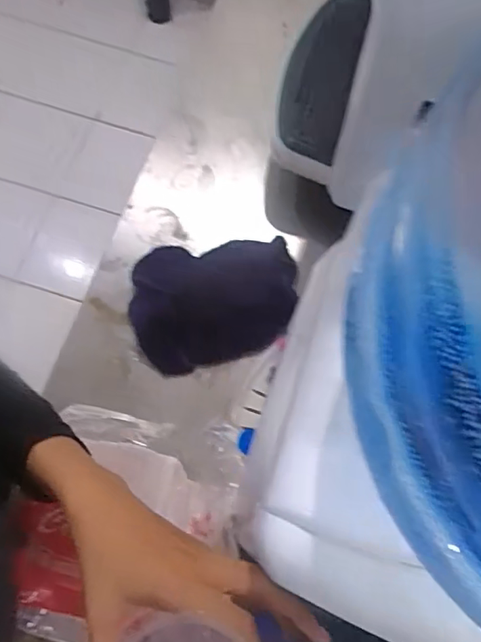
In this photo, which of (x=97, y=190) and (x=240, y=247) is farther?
(x=97, y=190)

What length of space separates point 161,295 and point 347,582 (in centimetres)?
44.1

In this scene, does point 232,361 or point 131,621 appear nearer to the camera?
point 131,621

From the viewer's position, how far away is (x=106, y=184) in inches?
76.35

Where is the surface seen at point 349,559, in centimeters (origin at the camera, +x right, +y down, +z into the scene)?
(5.4, 12.0, 25.9)

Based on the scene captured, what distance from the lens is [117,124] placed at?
1.809 meters

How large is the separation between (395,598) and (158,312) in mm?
444

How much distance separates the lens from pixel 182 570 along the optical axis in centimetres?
31.8

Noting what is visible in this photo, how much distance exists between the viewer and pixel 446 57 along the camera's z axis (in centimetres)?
44.0

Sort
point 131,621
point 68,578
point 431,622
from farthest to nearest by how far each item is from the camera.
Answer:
point 68,578 > point 131,621 > point 431,622

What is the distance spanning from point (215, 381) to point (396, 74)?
367 mm

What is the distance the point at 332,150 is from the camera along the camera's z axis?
24.52 inches

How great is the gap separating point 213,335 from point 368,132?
0.283 metres

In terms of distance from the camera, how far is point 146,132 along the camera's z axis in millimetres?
1790

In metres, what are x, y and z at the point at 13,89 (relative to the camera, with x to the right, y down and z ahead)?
(-0.767, -0.776, 1.832)

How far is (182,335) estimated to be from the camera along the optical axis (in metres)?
0.638

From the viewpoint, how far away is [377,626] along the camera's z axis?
0.873 ft

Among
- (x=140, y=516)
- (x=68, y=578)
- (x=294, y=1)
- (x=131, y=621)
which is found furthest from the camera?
(x=294, y=1)

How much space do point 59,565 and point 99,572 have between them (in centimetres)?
17.6

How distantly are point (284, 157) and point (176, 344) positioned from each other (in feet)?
0.855

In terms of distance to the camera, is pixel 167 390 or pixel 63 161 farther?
pixel 63 161

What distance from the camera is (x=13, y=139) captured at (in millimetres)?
1946

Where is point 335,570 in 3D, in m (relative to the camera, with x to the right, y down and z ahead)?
(0.048, 0.127, 0.262)
